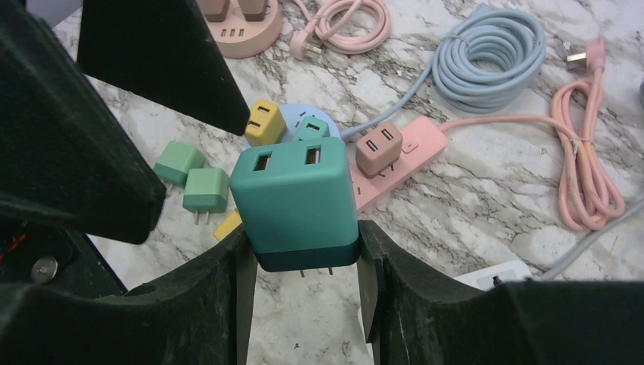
<question>How much do the fingers need to go left or right to get in line with the teal cube @ [209, 182]?</question>
<answer>4.6 in to the left.</answer>
<question>Determine if the pink power strip @ [423, 138] is positioned left of the end effector. Return a boolean.</question>
<answer>False</answer>
<question>How far is the teal plug @ [292, 189] from where the fingertips are?</question>
<answer>1.8 in.</answer>
<question>is the round blue socket hub @ [289, 112] on the gripper's right side
Return a boolean.</question>
<answer>False</answer>
<question>Please say distance from gripper finger tip until the white power strip @ [486, 277].</question>
<answer>8.5 in.</answer>
<question>What forward distance along the tool axis separates the fingertips from the pink power strip @ [423, 138]?</question>
<answer>6.9 in.</answer>
